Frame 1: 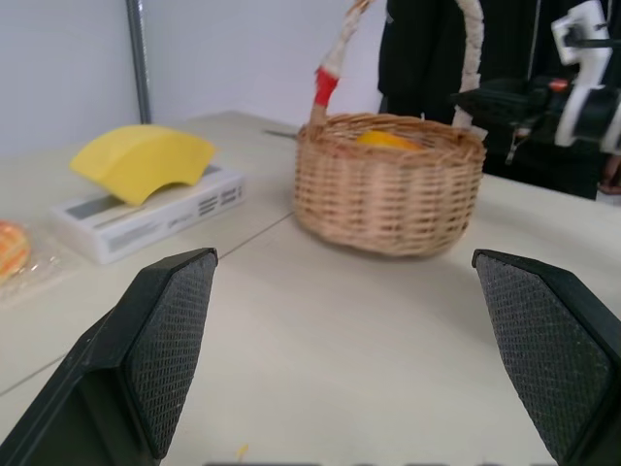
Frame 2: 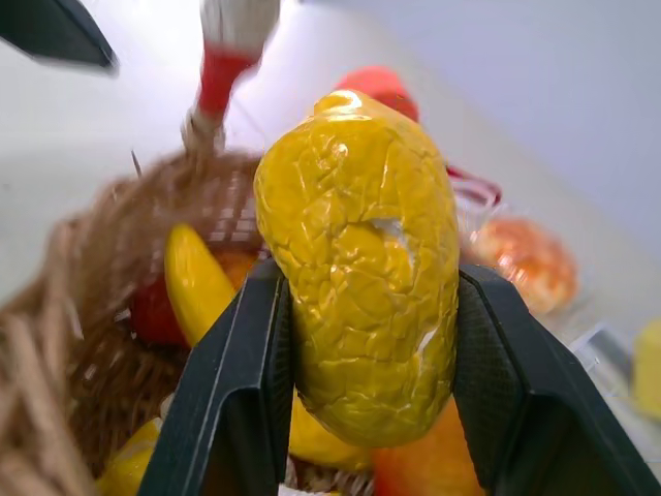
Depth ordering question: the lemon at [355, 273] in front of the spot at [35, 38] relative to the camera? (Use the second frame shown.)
yes
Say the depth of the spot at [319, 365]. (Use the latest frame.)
It's 7.5 cm away.
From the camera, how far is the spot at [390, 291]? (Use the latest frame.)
Somewhere near 7.1 cm.
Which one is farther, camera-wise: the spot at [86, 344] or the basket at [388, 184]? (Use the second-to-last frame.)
I'd go with the basket at [388, 184].
